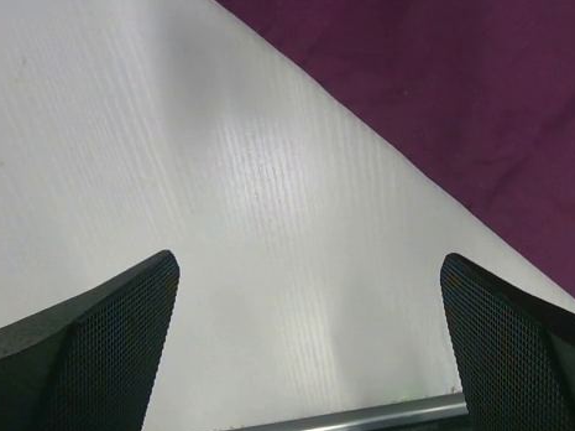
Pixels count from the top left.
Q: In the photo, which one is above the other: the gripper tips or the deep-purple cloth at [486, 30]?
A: In the photo, the deep-purple cloth at [486, 30] is above the gripper tips.
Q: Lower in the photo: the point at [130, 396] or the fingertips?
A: In the photo, the point at [130, 396] appears lower than the fingertips.
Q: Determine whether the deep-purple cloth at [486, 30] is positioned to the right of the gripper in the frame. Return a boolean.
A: true
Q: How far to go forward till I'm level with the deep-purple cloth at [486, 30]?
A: Roughly 11.9 centimeters ahead of the tips.
